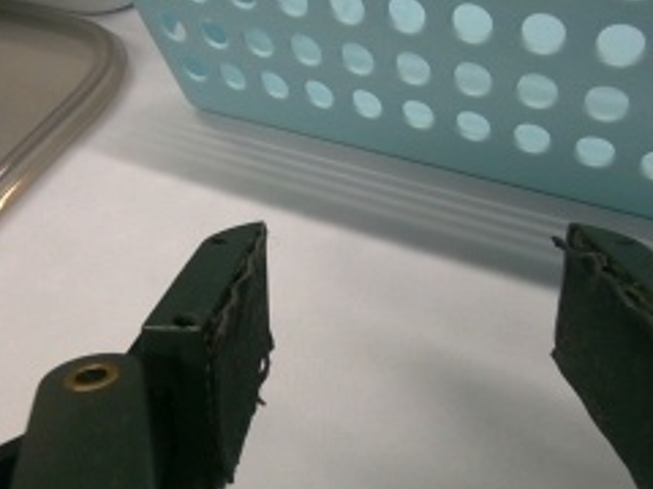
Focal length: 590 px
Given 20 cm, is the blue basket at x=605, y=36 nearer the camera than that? yes
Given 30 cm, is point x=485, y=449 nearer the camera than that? yes
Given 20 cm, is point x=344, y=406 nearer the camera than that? yes
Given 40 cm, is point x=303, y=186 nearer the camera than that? yes
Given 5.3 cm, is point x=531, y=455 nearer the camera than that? no
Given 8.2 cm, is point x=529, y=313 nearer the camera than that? no
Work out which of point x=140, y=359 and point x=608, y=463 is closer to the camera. point x=140, y=359
